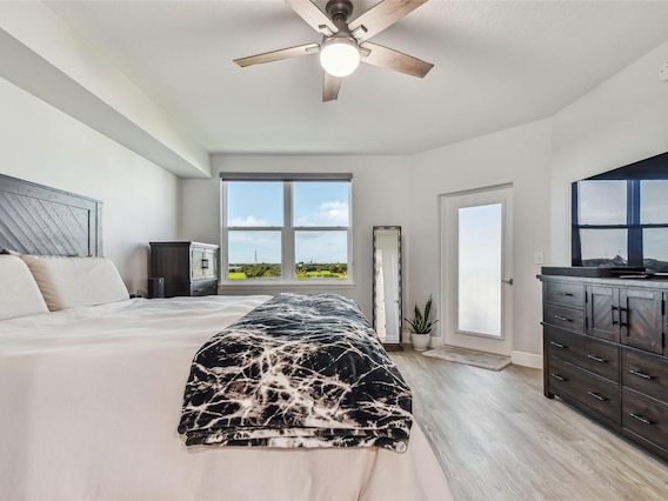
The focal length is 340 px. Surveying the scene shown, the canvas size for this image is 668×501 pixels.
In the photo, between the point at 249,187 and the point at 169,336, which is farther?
the point at 249,187

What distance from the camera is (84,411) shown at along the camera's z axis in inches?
43.8

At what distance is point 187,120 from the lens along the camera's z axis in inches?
133

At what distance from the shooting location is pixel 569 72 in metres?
2.51

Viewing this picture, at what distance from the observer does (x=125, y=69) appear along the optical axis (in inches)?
96.1

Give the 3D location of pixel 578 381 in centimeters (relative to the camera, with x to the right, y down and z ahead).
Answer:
(170, 91, 235)

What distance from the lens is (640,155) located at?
238cm

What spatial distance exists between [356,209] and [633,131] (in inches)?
111

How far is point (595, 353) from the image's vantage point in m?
2.20

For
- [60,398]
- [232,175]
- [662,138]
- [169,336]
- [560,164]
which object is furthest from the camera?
[232,175]

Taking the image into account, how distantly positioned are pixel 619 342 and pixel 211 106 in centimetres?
352

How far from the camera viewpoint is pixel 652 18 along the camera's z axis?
77.1 inches

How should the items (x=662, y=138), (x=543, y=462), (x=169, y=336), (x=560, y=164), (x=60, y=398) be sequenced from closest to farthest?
(x=60, y=398), (x=169, y=336), (x=543, y=462), (x=662, y=138), (x=560, y=164)

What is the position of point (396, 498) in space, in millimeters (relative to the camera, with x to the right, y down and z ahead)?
(191, 749, 1027)

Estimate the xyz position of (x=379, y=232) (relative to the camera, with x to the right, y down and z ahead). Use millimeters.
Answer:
(592, -238, 4427)

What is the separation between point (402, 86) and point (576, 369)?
246cm

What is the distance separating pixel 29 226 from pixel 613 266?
12.7ft

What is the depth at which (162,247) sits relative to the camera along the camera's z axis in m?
3.53

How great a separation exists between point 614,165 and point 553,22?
126 cm

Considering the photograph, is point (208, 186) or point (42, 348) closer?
point (42, 348)

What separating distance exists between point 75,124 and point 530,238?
165 inches

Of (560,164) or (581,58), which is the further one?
(560,164)

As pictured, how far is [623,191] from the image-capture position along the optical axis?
2.23 metres
